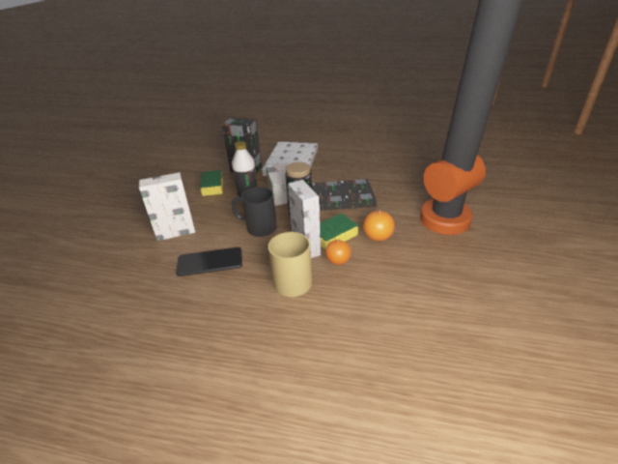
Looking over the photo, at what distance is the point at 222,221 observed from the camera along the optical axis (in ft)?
3.651

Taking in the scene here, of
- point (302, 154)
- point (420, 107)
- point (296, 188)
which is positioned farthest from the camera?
point (420, 107)

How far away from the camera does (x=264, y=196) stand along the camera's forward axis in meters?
1.067

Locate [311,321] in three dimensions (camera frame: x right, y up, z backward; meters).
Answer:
(0.005, -0.183, -0.820)

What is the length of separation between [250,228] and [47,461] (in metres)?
0.614

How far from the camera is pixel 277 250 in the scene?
0.892 meters

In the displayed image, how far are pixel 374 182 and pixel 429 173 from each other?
0.283 metres

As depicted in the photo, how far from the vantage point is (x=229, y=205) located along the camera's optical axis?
1178mm

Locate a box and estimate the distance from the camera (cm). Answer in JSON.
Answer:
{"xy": [305, 214], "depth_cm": 89.2}

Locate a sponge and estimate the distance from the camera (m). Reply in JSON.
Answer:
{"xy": [337, 229], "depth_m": 1.008}

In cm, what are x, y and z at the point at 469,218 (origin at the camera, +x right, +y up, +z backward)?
(41.0, 3.3, -102.1)

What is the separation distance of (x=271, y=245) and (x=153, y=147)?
35.54 inches

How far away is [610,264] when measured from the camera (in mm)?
918

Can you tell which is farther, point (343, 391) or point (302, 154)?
point (302, 154)

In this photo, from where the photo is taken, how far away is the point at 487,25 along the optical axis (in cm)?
74.8

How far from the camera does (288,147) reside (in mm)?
1424

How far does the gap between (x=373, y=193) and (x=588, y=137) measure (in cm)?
89.4

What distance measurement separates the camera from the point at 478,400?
671mm

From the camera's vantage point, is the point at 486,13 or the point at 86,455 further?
the point at 486,13
